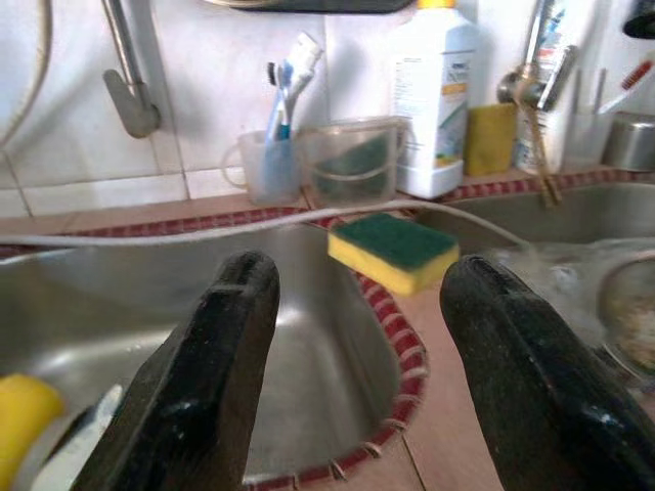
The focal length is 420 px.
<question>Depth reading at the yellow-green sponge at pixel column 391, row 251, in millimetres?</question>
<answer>341</answer>
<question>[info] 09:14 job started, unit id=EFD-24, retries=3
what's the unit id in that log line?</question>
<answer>it's EFD-24</answer>
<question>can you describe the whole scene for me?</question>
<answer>two dark gripper fingers reach in from the bottom over a pinkish counter with metal sink basins edged in a red pattern. a two-tone sponge sits between the basins, and a pale hose runs across behind it. along the white tiled wall there are clear plastic cups, a white bottle and some other bits and pieces.</answer>
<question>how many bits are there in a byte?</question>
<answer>eight bits</answer>
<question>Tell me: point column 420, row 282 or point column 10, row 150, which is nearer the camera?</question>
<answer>point column 420, row 282</answer>
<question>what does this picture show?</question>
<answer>it shows a kitchen sink area seen between two black gripper fingers, with a sponge on the counter and a few containers along a tiled wall.</answer>
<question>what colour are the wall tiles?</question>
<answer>the wall tiles are white.</answer>
